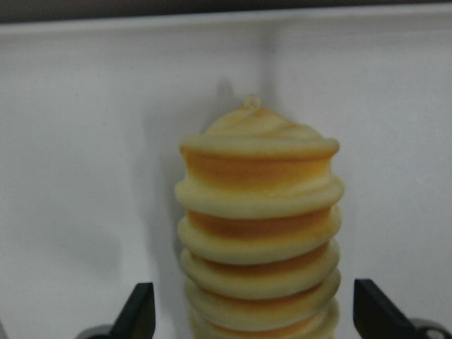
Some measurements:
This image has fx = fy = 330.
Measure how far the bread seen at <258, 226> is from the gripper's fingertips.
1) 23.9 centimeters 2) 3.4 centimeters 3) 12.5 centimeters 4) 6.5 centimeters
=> 4
